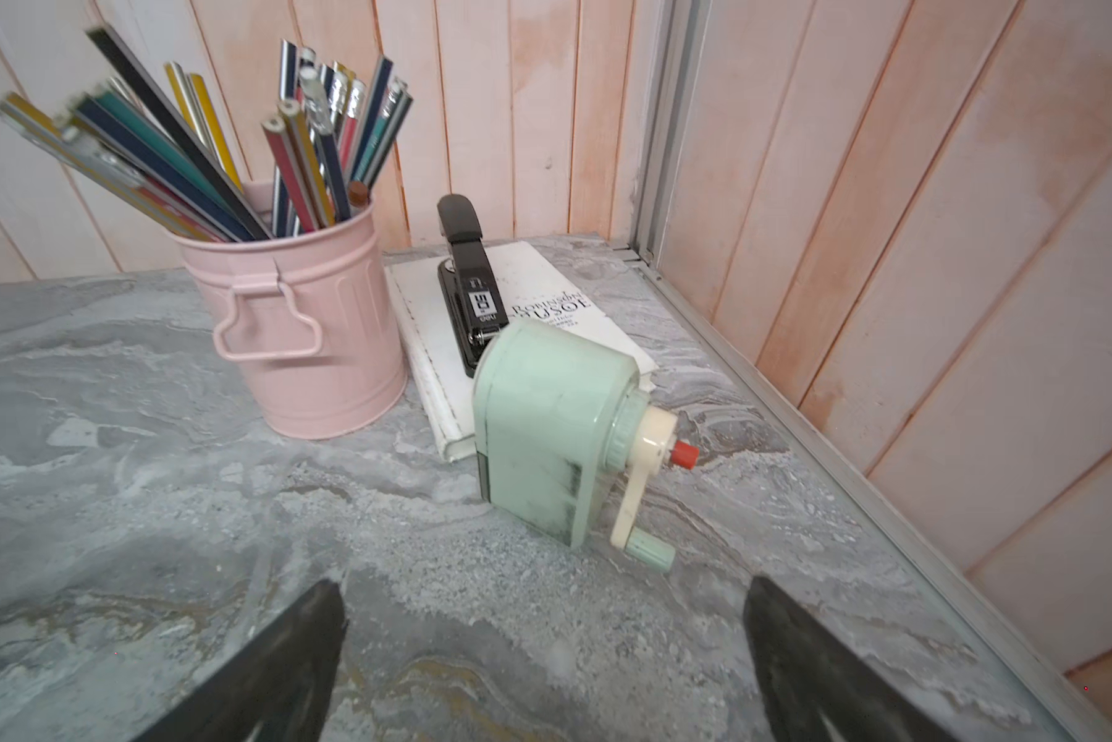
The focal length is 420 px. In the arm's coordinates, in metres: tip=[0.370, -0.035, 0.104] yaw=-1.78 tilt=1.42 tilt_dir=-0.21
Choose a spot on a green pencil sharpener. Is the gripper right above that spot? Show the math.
Green pencil sharpener: pixel (547, 430)
Going straight down, the gripper lands: below the image
Gap right in the image ≈ -0.003 m
Gap up in the image ≈ 0.072 m
Image right, in the arm's axes = (cos(yaw), sin(yaw)) = (cos(-1.78), sin(-1.78)) = (-0.208, -0.978)
Image up, in the arm's axes = (-sin(yaw), cos(yaw)) = (0.978, -0.208)
Move = gap right × image right + gap up × image up = -0.003 × (-0.208, -0.978) + 0.072 × (0.978, -0.208) = (0.071, -0.012) m
New position = tip + move = (0.370, -0.035) + (0.071, -0.012) = (0.441, -0.047) m
Length of the move = √(0.071² + (-0.012)²) = 0.072 m
Lined up (within 0.02 m)? 0.072 ≥ 0.02, so no
